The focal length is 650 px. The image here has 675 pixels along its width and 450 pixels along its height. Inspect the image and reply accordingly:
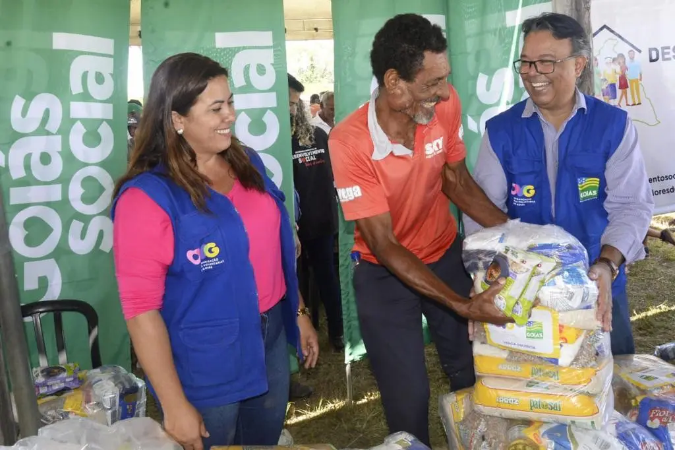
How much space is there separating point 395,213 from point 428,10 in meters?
2.07

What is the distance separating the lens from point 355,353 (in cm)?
416

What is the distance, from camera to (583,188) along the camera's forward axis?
88.0 inches

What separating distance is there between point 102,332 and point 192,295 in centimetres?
227

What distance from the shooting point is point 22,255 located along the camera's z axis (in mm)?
3514

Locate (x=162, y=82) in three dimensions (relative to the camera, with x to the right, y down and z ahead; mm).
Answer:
(-484, -393, 1804)

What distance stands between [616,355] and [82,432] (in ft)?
5.90

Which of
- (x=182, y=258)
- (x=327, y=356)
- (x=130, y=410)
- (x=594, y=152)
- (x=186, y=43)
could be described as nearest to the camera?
(x=182, y=258)

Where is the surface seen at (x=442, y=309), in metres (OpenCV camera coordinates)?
(0.40, 0.32, 2.46)

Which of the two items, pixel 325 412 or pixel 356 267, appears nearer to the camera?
pixel 356 267

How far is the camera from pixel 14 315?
5.72ft

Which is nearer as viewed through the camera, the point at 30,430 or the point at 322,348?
the point at 30,430

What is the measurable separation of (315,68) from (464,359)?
1905cm

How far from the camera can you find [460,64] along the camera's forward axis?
416 centimetres

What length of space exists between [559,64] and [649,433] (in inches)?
47.6

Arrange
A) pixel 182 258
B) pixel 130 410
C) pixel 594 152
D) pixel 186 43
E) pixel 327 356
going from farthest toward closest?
pixel 327 356 → pixel 186 43 → pixel 130 410 → pixel 594 152 → pixel 182 258

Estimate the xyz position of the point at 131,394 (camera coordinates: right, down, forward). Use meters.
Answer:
(-0.95, 0.78, 2.99)

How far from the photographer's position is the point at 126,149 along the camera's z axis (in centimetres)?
373

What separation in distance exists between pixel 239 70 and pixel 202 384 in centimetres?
230

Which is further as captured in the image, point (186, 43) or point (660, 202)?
point (660, 202)

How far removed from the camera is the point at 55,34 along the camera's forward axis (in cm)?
339

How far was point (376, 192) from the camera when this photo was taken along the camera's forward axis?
227cm

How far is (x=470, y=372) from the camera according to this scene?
2.53 m
